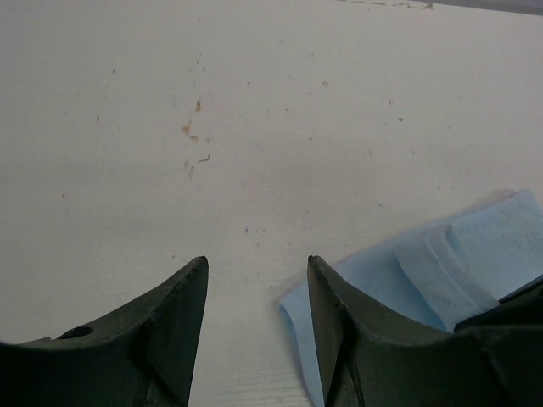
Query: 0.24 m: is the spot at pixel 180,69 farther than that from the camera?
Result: Yes.
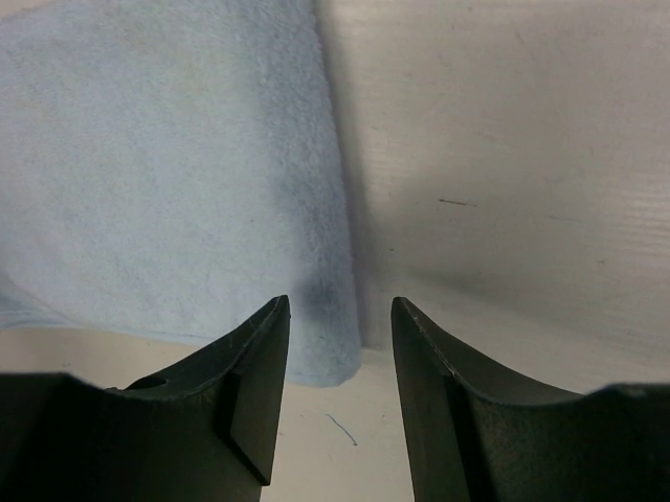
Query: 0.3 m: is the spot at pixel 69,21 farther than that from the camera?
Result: No.
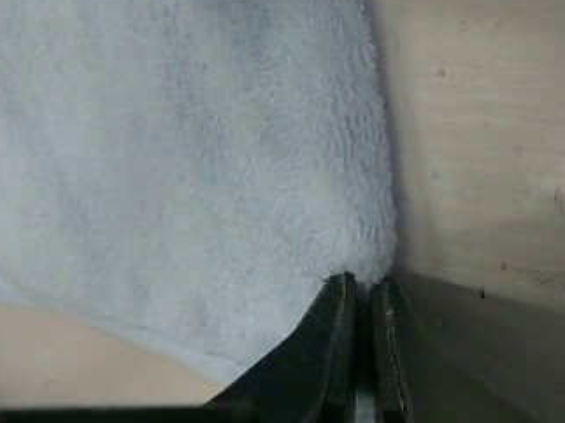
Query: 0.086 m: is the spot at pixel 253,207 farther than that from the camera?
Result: Yes.
